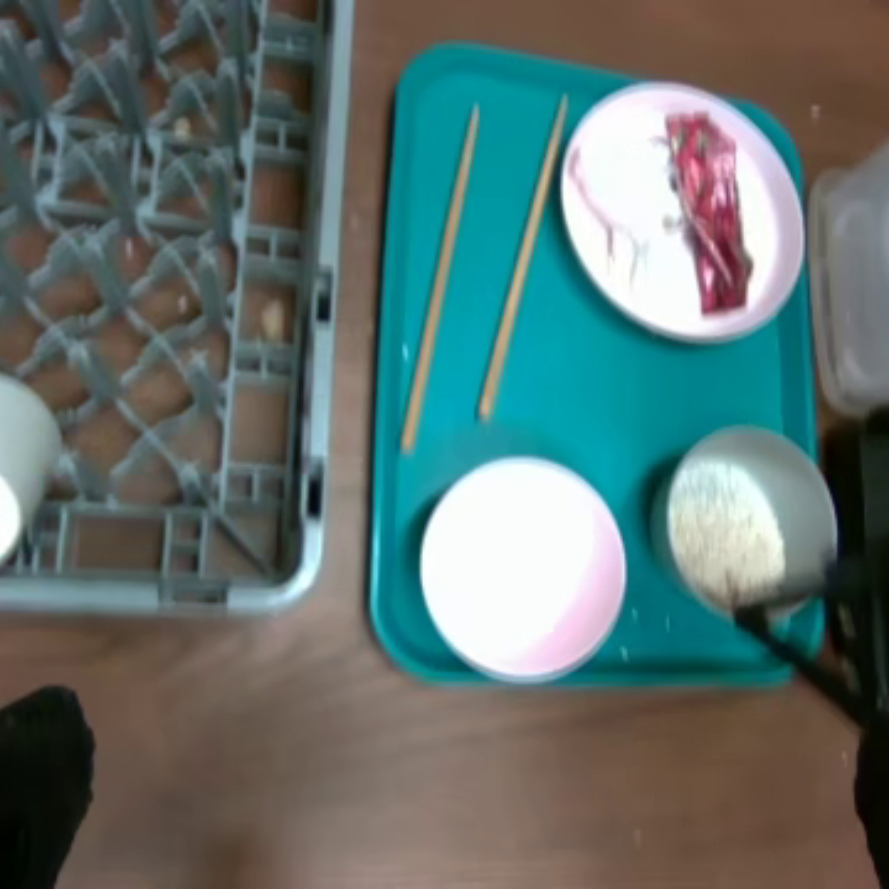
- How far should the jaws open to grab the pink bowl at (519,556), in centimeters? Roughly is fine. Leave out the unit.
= 12
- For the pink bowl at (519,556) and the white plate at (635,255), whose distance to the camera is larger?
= white plate
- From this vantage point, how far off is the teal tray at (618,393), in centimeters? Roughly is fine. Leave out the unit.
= 53
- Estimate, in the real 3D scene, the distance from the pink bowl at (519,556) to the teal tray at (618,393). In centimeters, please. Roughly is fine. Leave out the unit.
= 14
